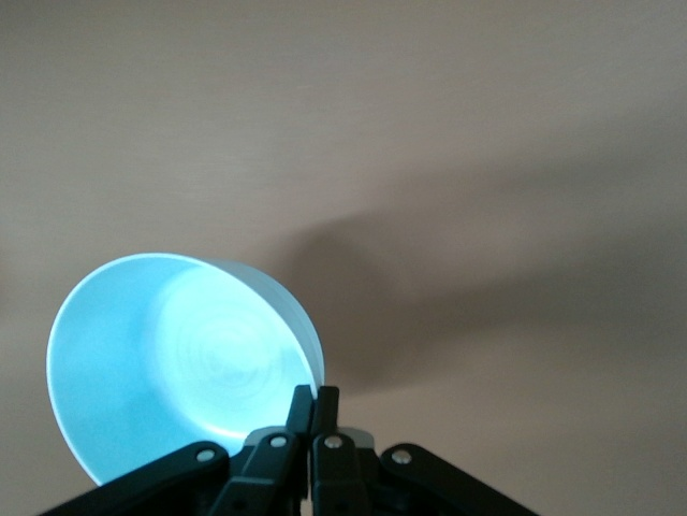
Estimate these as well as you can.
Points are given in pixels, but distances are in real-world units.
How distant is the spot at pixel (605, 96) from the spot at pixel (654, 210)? Roughly 2.7 inches.
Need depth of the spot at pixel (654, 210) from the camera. Roughly 9.0 inches from the viewpoint.
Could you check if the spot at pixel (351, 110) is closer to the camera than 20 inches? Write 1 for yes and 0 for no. 1
